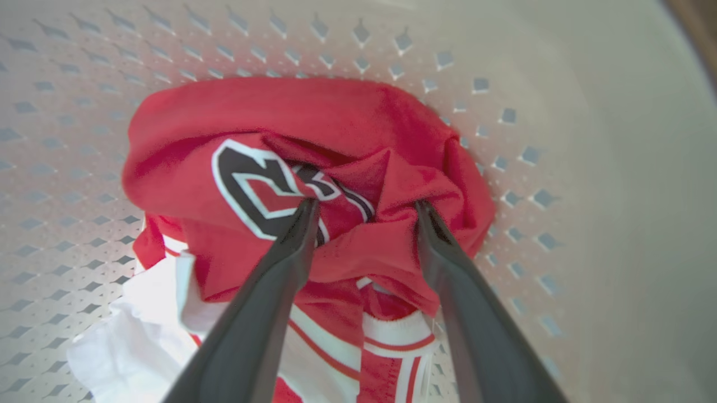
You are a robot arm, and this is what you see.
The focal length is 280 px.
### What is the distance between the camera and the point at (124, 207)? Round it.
I'd estimate 0.14 m.

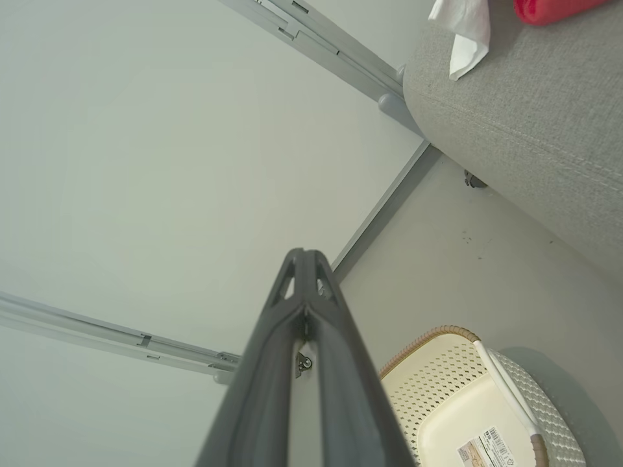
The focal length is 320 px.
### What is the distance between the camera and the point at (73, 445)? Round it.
I'd estimate 0.73 m.

